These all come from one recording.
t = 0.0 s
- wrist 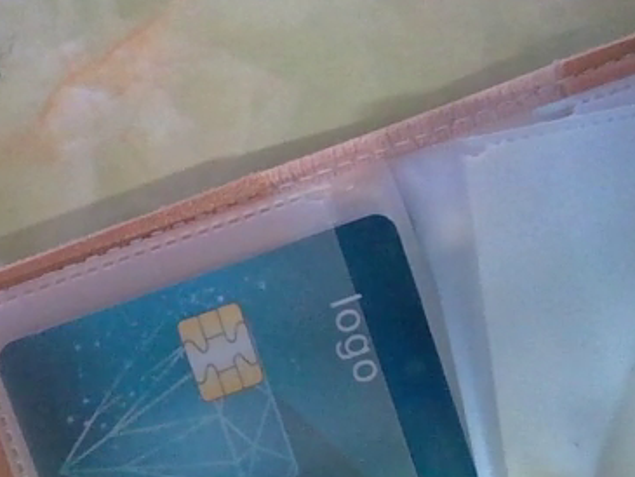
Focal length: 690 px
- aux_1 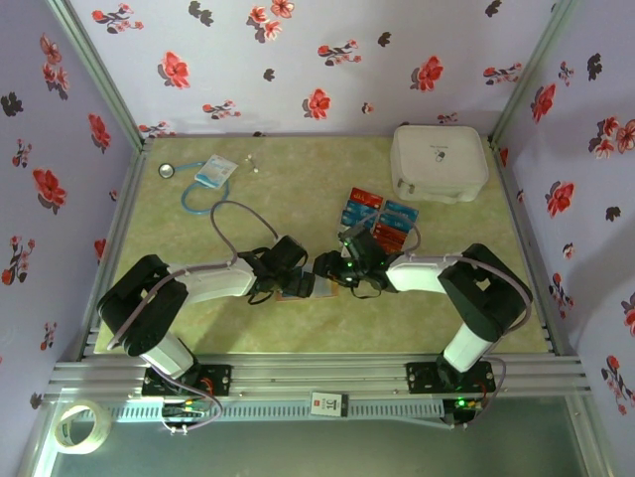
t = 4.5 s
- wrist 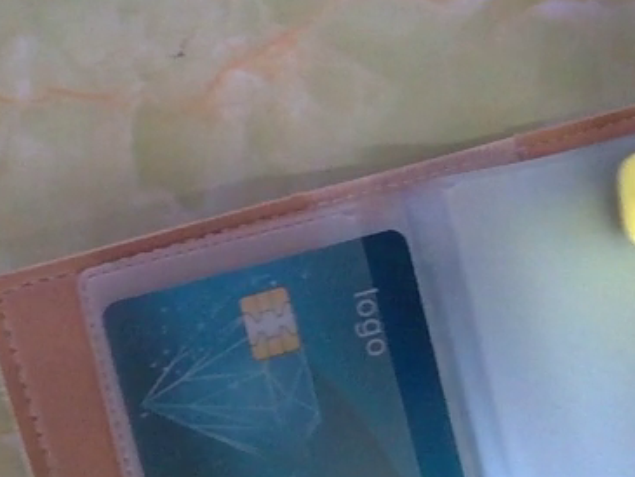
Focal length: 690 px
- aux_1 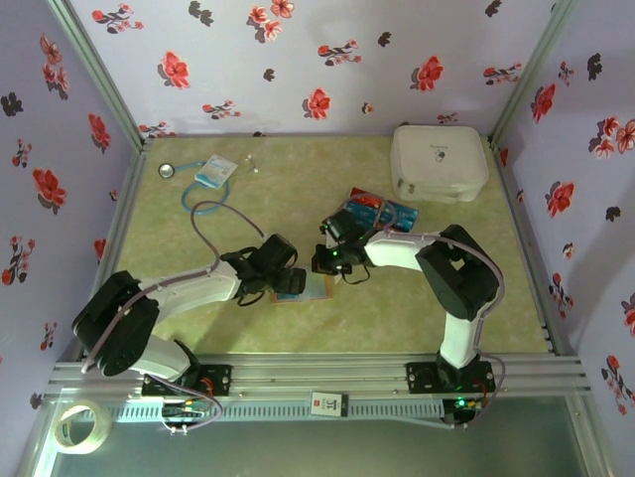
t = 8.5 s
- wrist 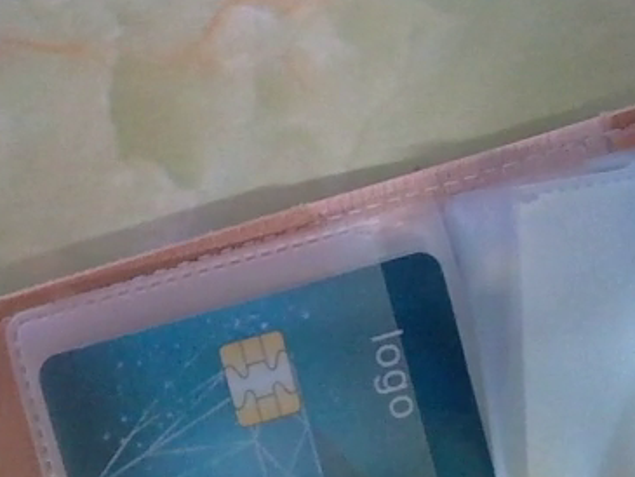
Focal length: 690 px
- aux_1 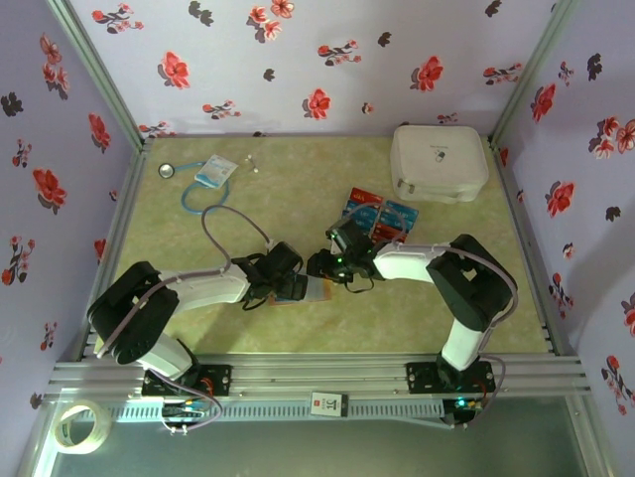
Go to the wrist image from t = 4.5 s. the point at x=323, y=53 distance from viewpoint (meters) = 0.132
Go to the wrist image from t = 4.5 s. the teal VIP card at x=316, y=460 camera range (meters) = 0.118
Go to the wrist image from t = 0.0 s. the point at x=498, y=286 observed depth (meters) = 0.098
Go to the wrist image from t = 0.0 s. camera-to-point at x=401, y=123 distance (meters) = 0.102
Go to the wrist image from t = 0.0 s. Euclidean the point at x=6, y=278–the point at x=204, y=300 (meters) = 0.028
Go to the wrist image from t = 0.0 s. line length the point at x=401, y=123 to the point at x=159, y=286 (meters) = 0.042
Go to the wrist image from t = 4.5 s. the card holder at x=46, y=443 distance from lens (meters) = 0.115
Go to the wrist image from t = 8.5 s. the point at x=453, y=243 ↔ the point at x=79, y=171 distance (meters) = 0.054
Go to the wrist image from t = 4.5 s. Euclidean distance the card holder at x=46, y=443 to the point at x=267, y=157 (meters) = 0.066
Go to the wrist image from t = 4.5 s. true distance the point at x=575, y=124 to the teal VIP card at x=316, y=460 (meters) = 0.083
